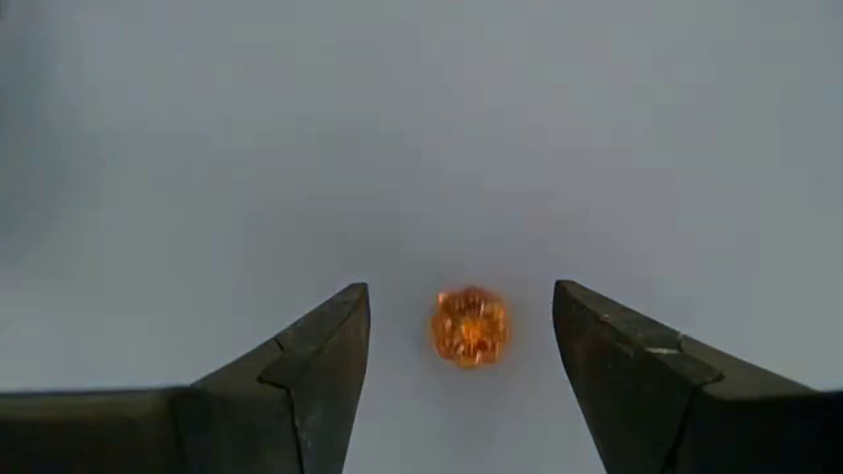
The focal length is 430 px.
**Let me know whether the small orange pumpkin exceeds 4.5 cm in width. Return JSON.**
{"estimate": false}

